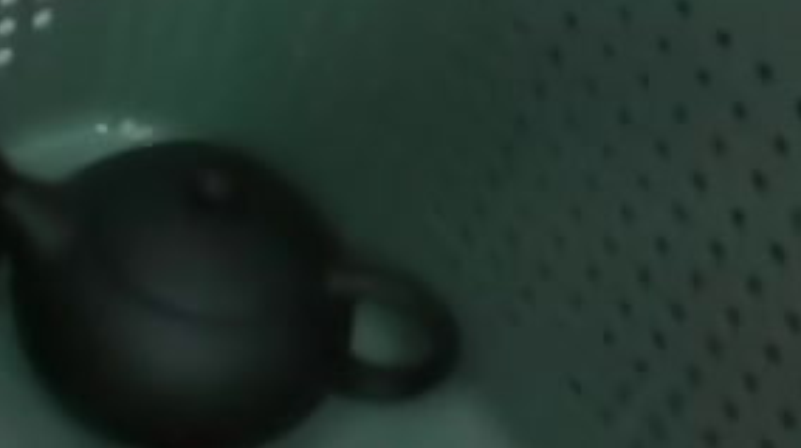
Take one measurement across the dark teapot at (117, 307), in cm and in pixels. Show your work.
True span ~ 7.1 cm
Edge pixels: (60, 398), (221, 147)
Apparent span = sqrt((221 - 60)**2 + (398 - 147)**2) = 298 px
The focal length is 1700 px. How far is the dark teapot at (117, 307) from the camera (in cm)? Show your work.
Depth = focal length * true span / apparent span = 1700 * 7.1 / 298 = 40.5 cm
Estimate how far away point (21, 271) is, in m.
0.404
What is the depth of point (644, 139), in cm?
35.7
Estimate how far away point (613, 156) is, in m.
0.365
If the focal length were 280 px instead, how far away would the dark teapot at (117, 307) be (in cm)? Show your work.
Depth = focal length * true span / apparent span = 280 * 7.1 / 298 = 6.7 cm
